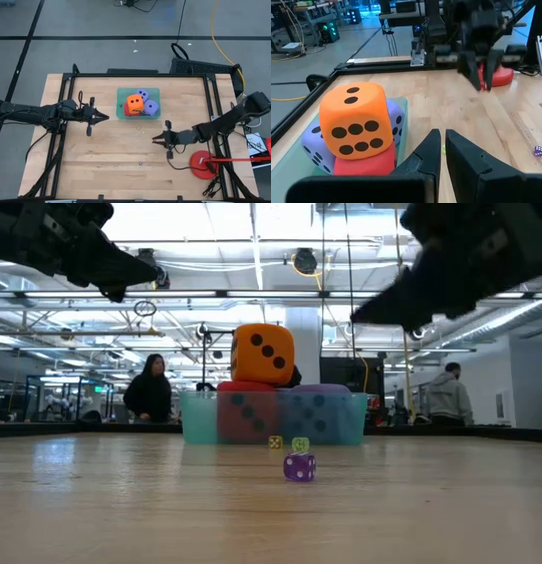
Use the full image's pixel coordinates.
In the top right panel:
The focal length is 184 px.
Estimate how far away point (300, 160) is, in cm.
34.9
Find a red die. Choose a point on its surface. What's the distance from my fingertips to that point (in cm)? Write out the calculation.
Where the fingertips would meet: at (442, 135), depth ≈ 11.0 cm
Red die: at (361, 165), depth ≈ 23.8 cm
Ahead = object depth - fingertip depth = 23.8 - 11.0 = 12.8 cm
Right of the fingertips ≈ -9.3 cm
Down from the fingertips ≈ 6.3 cm
Straight-line distance = sqrt(ahead^2 + right^2 + down^2) = sqrt(12.8^2 + (-9.3)^2 + 6.3^2) = 17.0 cm
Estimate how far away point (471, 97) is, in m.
0.52
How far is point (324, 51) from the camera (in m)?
3.80
